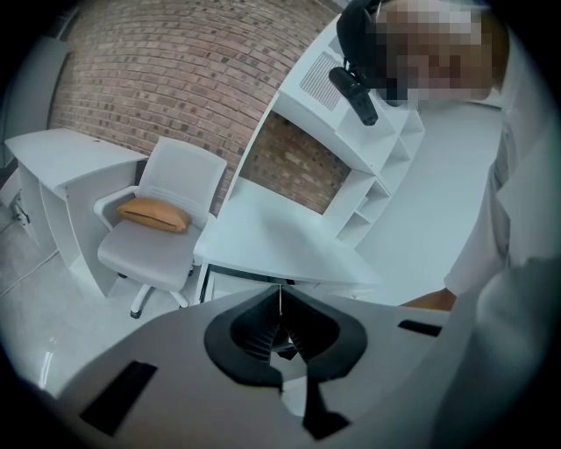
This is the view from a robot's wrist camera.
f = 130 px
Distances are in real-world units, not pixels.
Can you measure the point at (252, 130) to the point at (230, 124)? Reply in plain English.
The distance of the point at (252, 130) from the point at (230, 124) is about 12.2 cm.

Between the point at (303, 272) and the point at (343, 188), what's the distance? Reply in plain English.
A string stretched from the point at (303, 272) to the point at (343, 188) would measure 71.8 cm.

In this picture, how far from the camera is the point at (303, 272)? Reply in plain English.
Along the camera's viewing axis, the point at (303, 272) is 40.3 cm out.

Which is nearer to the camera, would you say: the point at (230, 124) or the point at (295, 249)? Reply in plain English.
Of the point at (230, 124) and the point at (295, 249), the lower depth value goes to the point at (295, 249).

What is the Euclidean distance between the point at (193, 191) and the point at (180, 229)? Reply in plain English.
Measured point to point, the point at (193, 191) and the point at (180, 229) are 22.1 cm apart.

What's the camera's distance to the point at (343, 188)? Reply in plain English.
The point at (343, 188) appears at a camera distance of 87.2 cm.

